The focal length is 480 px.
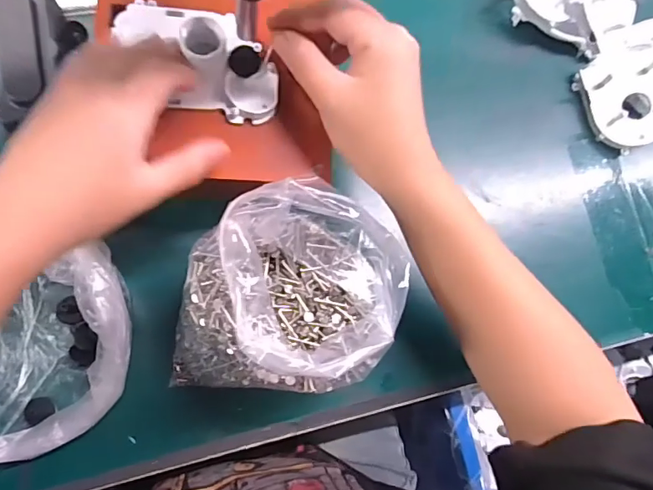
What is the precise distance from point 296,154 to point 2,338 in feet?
0.781

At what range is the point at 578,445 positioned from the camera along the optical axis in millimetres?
276

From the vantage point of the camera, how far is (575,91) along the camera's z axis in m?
0.441

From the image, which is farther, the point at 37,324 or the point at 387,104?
the point at 37,324

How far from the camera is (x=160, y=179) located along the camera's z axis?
256mm

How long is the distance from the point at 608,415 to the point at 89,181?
12.56 inches

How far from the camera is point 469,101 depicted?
1.469ft

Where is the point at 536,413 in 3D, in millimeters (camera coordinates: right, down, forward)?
(134, 109, 305)

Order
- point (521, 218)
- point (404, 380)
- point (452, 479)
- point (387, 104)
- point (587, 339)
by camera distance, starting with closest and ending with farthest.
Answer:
point (387, 104)
point (587, 339)
point (404, 380)
point (521, 218)
point (452, 479)

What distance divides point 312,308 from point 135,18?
211mm

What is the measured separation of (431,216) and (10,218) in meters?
0.219

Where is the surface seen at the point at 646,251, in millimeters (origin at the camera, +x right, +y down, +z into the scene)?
(272, 7, 424)

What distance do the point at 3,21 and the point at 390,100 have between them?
281mm

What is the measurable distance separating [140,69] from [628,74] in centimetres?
39.3

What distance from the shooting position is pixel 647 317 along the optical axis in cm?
41.2

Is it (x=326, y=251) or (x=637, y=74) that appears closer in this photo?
(x=326, y=251)

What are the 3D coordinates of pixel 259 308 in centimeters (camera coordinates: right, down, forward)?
(-3.9, 3.7, 27.3)

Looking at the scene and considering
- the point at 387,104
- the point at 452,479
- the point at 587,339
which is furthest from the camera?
the point at 452,479

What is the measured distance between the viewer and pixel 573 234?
0.414 m

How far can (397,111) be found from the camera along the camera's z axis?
268 millimetres

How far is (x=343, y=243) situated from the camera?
28.5cm

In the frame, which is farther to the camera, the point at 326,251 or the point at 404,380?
the point at 404,380

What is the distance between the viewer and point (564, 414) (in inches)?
11.60
